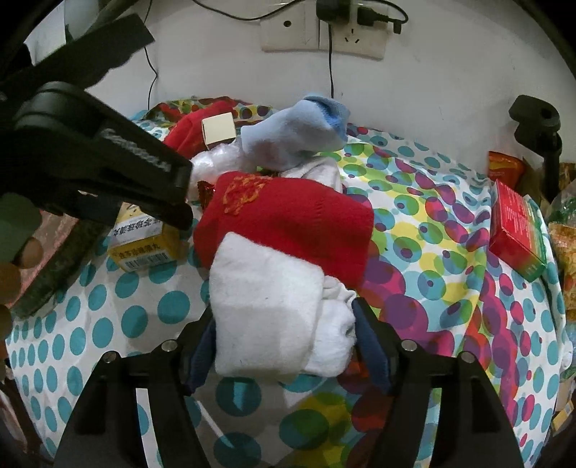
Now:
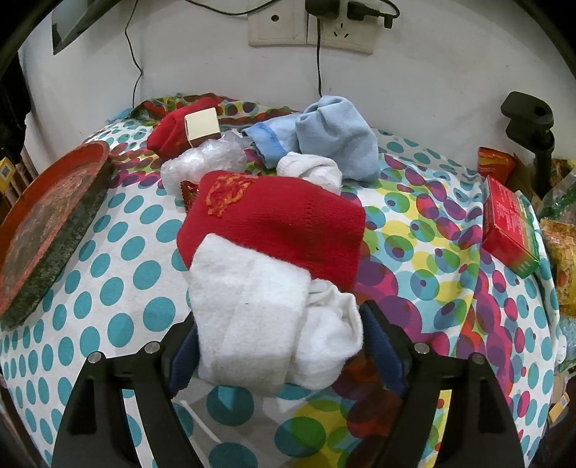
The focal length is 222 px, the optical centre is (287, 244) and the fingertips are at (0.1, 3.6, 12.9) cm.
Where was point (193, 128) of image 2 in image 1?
[210, 132]
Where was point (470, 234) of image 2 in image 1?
[477, 236]
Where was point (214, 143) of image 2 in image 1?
[229, 145]
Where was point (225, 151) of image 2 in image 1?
[240, 153]
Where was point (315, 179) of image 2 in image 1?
[325, 180]
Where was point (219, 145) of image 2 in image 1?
[234, 148]
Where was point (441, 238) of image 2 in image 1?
[448, 240]
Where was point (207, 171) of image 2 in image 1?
[223, 172]
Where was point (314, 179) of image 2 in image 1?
[324, 180]
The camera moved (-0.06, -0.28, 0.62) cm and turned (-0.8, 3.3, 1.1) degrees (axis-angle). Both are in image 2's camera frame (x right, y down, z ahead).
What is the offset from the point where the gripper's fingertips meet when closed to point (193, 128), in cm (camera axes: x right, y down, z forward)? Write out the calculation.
Same point in image 1: (210, 132)
Lens distortion: too large to triangulate
Estimated depth ≈ 15.6 cm
Right of the camera ≈ -7.9 cm
Down from the camera ≈ -9.8 cm
From the fingertips = (right, down, depth) - fingertips = (-7.9, -9.8, 15.6) - (0.1, 3.6, 12.9) = (-8.0, -13.4, 2.7) cm
If I closed now, would that point be between the fingertips? no
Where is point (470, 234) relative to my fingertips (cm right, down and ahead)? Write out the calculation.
Same point in image 1: (477, 236)
Lens distortion: too large to triangulate
Estimated depth ≈ 14.2 cm
Right of the camera ≈ 15.6 cm
Down from the camera ≈ -0.9 cm
From the fingertips = (right, down, depth) - fingertips = (15.6, -0.9, 14.2) - (0.1, 3.6, 12.9) = (15.5, -4.5, 1.3) cm
If I closed now, would that point be between the fingertips? no
